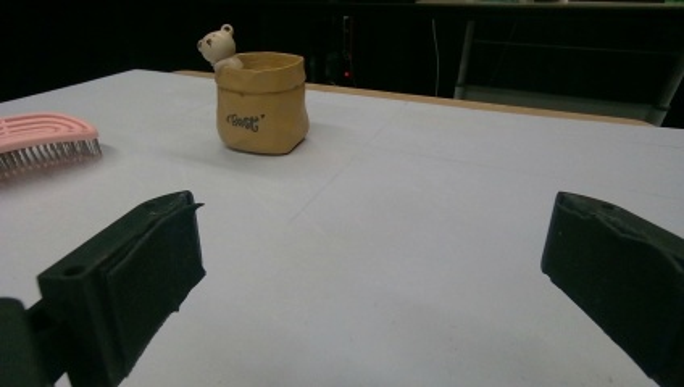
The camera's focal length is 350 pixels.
**Question:** the pot near (263, 104) vs the spot at pixel (612, 99), which is further away
Answer in a sentence.
**Answer:** Of the pot near (263, 104) and the spot at pixel (612, 99), the one with the larger depth is the spot at pixel (612, 99).

**Question:** the spot at pixel (325, 345) vs the spot at pixel (542, 170), which is further away
Answer in a sentence.
**Answer:** Of the spot at pixel (325, 345) and the spot at pixel (542, 170), the one with the larger depth is the spot at pixel (542, 170).

**Question:** the spot at pixel (431, 91) vs the spot at pixel (213, 162), which is further away
Answer in a sentence.
**Answer:** Of the spot at pixel (431, 91) and the spot at pixel (213, 162), the one with the larger depth is the spot at pixel (431, 91).

